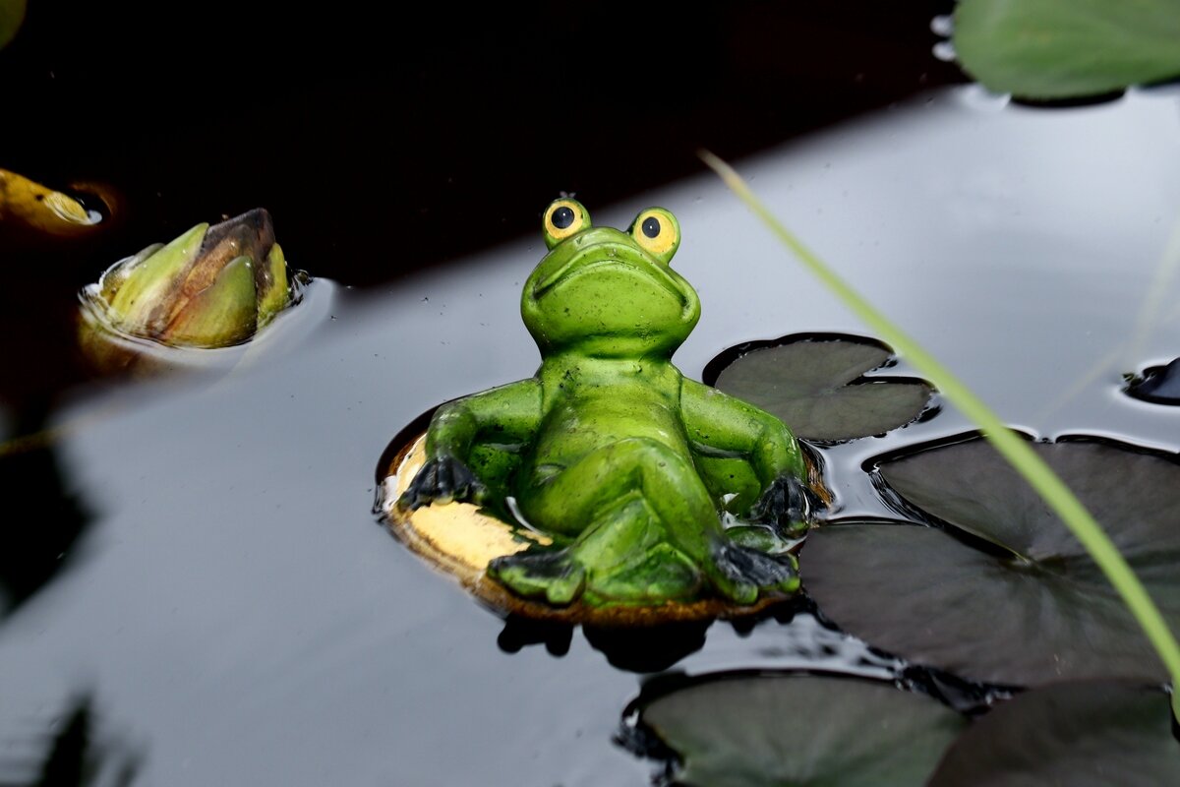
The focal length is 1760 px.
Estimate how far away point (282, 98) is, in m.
0.822
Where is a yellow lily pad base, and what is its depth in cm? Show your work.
Pixel: (497, 537)
Endpoints: (380, 498), (759, 611)
Span in the image = sqrt((759 - 380)^2 + (611 - 498)^2) = 395 px
Actual span ≈ 11.7 cm
Depth = focal length * actual span / span in the image = 1760 * 11.7 / 395 = 52.1 cm
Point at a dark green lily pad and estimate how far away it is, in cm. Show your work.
Pixel: (821, 386)
Endpoints: (708, 365), (925, 402)
Span in the image = sqrt((925 - 708)^2 + (402 - 365)^2) = 220 px
Actual span ≈ 7.7 cm
Depth = focal length * actual span / span in the image = 1760 * 7.7 / 220 = 61.6 cm
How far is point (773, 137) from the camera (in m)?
0.779
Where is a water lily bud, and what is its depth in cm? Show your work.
Pixel: (190, 290)
Endpoints: (82, 331), (284, 260)
Span in the image = sqrt((284 - 82)^2 + (331 - 260)^2) = 214 px
Actual span ≈ 7.7 cm
Depth = focal length * actual span / span in the image = 1760 * 7.7 / 214 = 63.3 cm
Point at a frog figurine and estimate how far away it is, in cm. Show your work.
Pixel: (620, 439)
Endpoints: (547, 209), (695, 598)
Span in the image = sqrt((695 - 547)^2 + (598 - 209)^2) = 416 px
Actual span ≈ 12.3 cm
Depth = focal length * actual span / span in the image = 1760 * 12.3 / 416 = 52.0 cm
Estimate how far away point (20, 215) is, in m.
0.701
